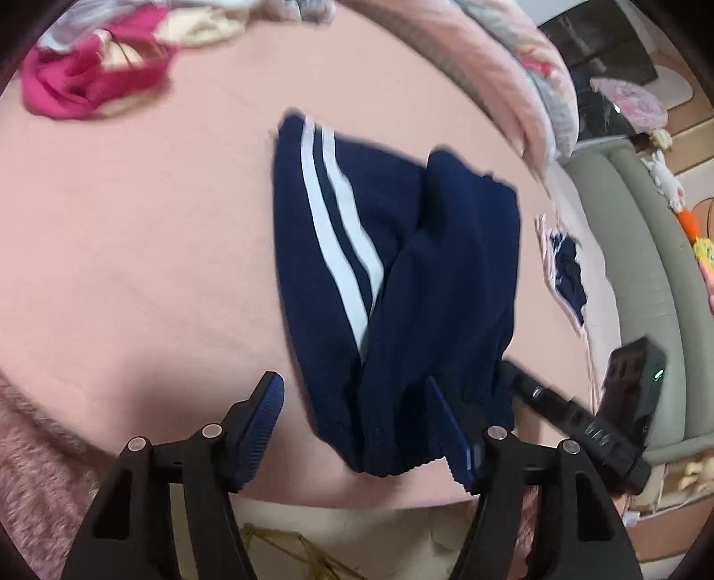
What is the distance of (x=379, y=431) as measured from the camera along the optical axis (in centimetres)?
12.4

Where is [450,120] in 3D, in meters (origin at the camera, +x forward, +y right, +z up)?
(0.357, 0.158, 0.300)

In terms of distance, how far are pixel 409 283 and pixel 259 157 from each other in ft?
0.387

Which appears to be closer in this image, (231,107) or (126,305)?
(126,305)

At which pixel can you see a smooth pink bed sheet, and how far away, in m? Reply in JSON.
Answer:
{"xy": [133, 267], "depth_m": 0.092}

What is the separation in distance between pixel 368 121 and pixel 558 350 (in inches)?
15.97

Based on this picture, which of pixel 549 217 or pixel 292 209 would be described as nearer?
pixel 292 209

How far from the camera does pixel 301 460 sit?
0.114m

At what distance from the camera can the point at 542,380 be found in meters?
0.277

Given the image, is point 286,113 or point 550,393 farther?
point 286,113

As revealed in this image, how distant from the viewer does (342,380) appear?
5.10 inches

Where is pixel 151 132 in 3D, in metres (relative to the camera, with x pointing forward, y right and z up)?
(0.106, -0.121, 0.102)

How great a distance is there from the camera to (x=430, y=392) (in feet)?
0.311

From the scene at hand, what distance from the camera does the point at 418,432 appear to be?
128 mm

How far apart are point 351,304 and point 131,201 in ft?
0.415

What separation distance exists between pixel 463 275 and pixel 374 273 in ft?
0.168

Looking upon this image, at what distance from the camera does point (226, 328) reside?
0.111 meters

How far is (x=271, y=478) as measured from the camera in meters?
0.104
